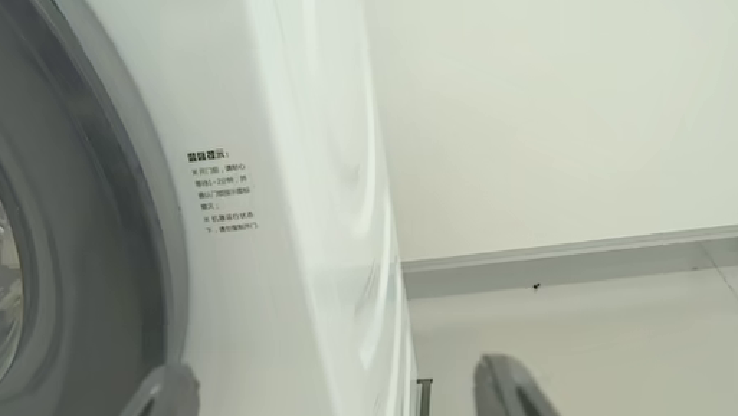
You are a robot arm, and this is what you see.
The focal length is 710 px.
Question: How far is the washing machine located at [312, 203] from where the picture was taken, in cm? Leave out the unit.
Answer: 39.6

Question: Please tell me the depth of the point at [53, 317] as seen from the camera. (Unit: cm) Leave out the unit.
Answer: 38.9

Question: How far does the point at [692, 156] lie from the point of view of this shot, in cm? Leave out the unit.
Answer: 100.6

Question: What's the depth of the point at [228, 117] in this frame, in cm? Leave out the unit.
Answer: 35.6

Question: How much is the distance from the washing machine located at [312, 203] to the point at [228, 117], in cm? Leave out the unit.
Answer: 7.0

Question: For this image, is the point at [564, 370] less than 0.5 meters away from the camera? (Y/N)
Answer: N

